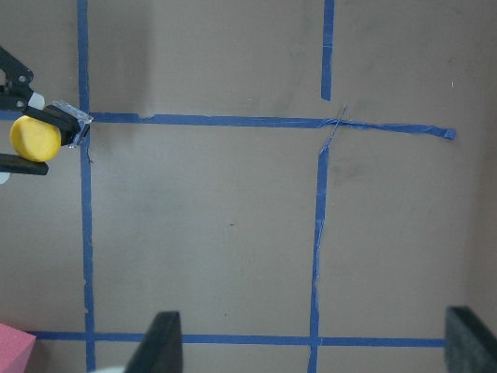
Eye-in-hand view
Query: For the TCP to reach the pink cube at 5,348, what translation is needed in the TCP frame?
(1) left: 28.9 cm; down: 15.7 cm; forward: 25.7 cm
(2) left: 28.9 cm; up: 15.7 cm; forward: 25.7 cm
(3) right: 28.9 cm; down: 15.7 cm; forward: 25.7 cm
(4) right: 28.9 cm; up: 15.7 cm; forward: 25.7 cm
Result: (1)
